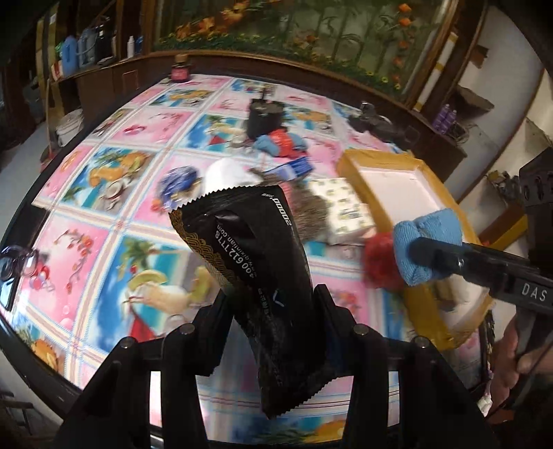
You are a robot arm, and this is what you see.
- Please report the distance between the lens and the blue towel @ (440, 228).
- Around 0.114 m.
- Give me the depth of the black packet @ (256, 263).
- Around 0.087 m.
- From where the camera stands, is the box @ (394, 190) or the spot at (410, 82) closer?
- The box @ (394, 190).
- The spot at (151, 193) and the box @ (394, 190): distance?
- Around 0.382 m.
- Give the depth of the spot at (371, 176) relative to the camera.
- Around 0.340 m.
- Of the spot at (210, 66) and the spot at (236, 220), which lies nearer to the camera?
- The spot at (236, 220).
